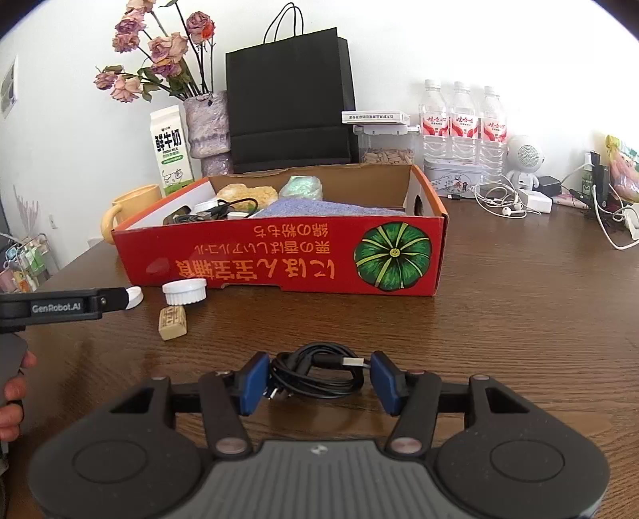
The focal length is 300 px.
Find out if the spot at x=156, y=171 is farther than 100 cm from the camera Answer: no
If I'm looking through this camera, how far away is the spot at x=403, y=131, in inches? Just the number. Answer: 17.4
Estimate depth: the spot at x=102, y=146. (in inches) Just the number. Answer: 30.2
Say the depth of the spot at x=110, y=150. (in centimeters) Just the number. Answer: 76.9
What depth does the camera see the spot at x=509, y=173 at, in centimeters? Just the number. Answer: 49.9
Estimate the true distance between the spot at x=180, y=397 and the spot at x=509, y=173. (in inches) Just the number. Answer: 26.3
